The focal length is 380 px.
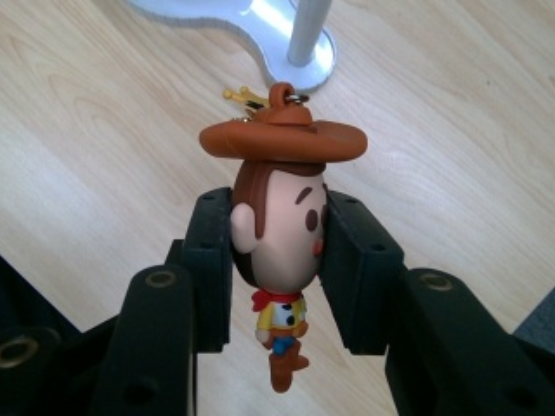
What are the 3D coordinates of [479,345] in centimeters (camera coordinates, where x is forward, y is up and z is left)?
(5.9, -2.1, -3.0)

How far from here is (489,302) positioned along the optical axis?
0.331 meters

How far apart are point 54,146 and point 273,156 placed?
28.5 cm

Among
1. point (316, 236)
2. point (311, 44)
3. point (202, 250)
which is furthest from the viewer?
point (311, 44)

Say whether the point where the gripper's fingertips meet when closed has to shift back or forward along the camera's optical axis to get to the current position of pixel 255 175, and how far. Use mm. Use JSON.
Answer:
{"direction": "back", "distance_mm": 19}

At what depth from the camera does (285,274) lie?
9.4cm

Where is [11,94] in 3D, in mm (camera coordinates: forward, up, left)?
(299, 96, 225)

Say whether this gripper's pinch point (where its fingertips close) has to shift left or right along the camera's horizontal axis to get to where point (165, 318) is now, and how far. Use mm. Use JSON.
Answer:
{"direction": "left", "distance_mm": 18}

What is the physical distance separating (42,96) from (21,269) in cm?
14.8

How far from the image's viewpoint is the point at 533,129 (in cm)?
33.6

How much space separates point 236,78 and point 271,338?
26.2cm

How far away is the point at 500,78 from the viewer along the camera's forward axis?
33.4 centimetres

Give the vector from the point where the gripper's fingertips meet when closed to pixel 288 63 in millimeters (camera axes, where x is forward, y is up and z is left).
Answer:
(193, 123, -9)

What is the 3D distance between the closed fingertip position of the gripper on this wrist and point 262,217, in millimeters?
22

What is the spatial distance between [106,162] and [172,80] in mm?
88

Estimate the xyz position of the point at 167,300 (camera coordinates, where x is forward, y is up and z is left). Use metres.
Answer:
(0.065, -0.016, 0.019)

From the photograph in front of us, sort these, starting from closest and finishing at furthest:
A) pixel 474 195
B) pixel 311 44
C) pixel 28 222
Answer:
pixel 311 44, pixel 28 222, pixel 474 195

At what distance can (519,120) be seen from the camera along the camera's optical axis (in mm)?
335

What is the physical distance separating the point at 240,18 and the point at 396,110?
150 millimetres

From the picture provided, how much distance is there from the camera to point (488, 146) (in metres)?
0.333

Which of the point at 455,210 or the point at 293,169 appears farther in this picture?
the point at 455,210

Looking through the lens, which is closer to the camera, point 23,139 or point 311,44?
point 311,44

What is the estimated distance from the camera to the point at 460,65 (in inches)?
13.06

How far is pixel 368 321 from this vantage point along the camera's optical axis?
0.083 meters

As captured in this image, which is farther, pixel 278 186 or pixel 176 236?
pixel 176 236

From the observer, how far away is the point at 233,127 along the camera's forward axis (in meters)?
0.088

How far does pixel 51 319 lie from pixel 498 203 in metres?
0.426
